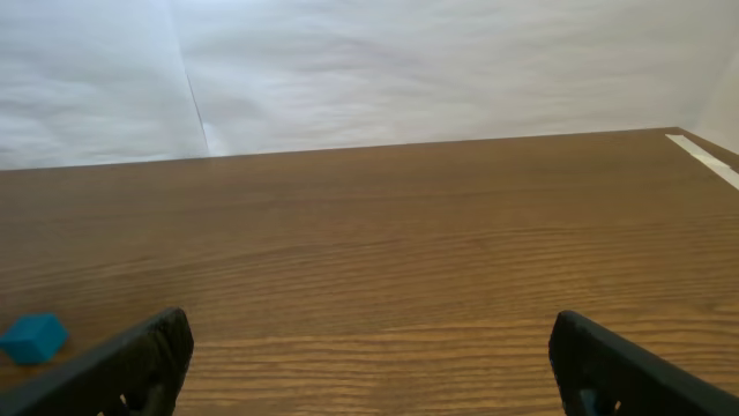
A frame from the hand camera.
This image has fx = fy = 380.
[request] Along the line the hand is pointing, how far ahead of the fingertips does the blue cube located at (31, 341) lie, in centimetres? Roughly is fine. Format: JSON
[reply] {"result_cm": 13}
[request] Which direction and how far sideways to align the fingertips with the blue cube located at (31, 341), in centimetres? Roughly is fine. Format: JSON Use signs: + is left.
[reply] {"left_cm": 26}
